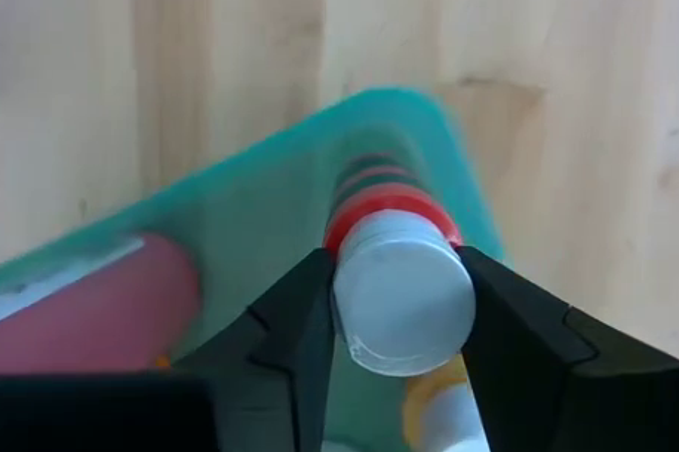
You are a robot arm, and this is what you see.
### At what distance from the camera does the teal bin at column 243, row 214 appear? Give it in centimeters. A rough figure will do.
20

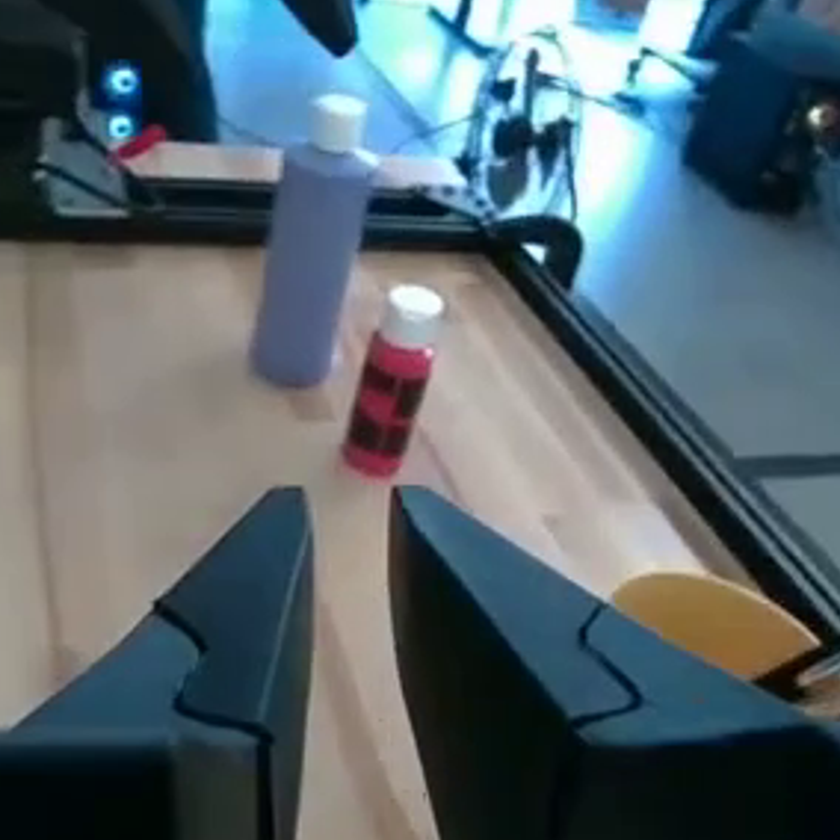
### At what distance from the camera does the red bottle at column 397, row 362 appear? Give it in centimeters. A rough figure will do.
48

